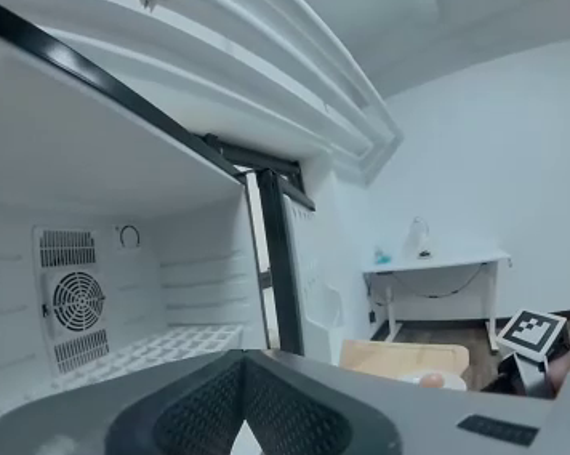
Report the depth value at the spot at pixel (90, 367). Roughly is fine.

I'd estimate 23 cm.

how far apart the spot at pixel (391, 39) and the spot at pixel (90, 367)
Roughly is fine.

Somewhere around 342 cm.

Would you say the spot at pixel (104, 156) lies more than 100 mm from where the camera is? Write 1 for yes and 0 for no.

1

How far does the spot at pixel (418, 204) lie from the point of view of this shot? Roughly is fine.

Estimated at 241 cm.

